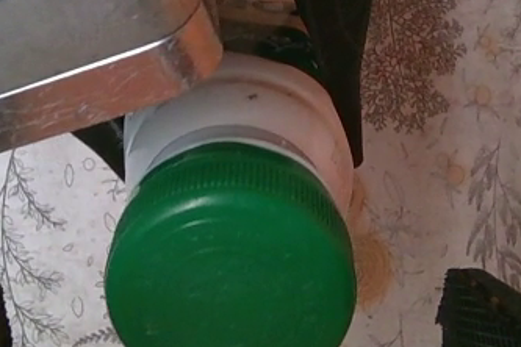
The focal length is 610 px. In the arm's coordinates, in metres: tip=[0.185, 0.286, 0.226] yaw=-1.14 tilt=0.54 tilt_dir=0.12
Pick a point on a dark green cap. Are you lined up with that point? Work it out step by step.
Dark green cap: pixel (230, 268)
Where the gripper would land: (224, 303)
Offset right in the image ≈ 0.000 m
Offset up in the image ≈ 0.007 m
Image right, in the arm's axes = (cos(yaw), sin(yaw)) = (cos(-1.14), sin(-1.14)) = (0.418, -0.909)
Image up, in the arm's axes = (-sin(yaw), cos(yaw)) = (0.909, 0.418)
Move = offset right * image right + offset up * image up = 0.000 * (0.418, -0.909) + 0.007 * (0.909, 0.418) = (0.006, 0.003) m
Goal = tip + move = (0.185, 0.286) + (0.006, 0.003) = (0.191, 0.289) m
Distance to move = sqrt(0.006^2 + 0.003^2) = 0.007 m
Lined up (within 0.02 m)? 0.007 < 0.02, so yes
